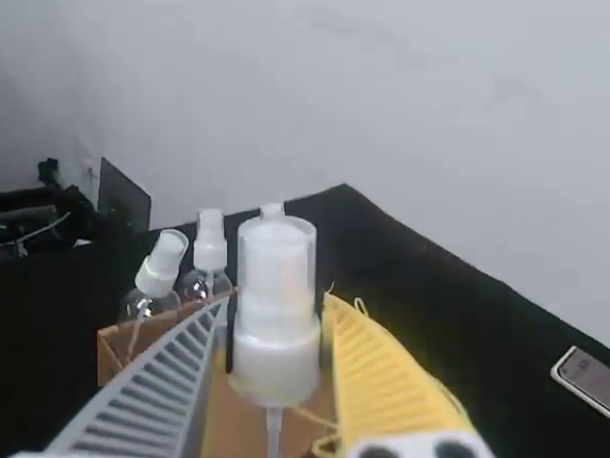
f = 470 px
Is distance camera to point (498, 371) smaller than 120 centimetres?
Yep.
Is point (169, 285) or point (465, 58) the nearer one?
Point (169, 285).
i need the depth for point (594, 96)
55.7 centimetres.
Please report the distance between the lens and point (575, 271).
60.4 centimetres.
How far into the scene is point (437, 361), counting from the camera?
49.7 centimetres.
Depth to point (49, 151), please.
195.0 centimetres.
